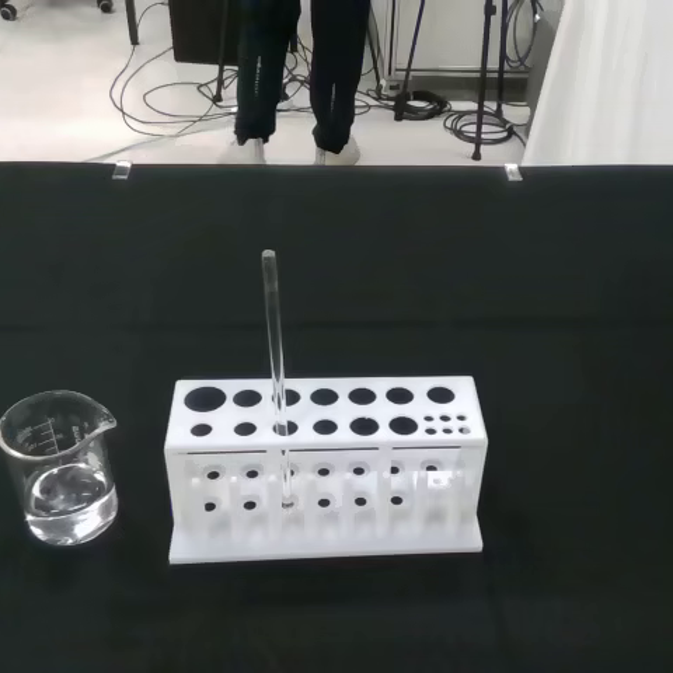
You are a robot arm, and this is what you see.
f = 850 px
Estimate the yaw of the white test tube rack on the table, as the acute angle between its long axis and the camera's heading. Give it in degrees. 88°
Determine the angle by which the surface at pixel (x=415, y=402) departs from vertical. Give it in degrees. 89°
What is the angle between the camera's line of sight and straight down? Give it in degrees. 51°
